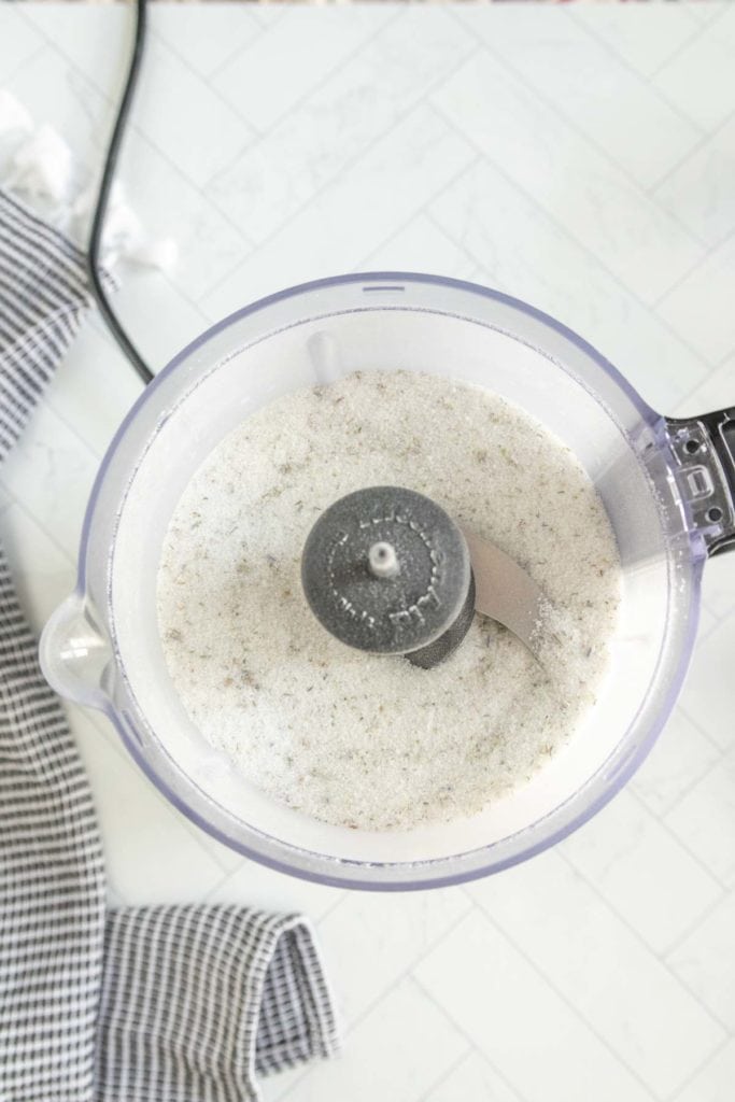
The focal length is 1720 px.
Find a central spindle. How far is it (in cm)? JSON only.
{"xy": [391, 575], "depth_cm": 41.2}
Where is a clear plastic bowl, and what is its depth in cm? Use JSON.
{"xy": [323, 351], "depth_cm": 48.8}
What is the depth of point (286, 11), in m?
0.63
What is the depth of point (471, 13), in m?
0.62
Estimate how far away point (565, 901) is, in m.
0.60
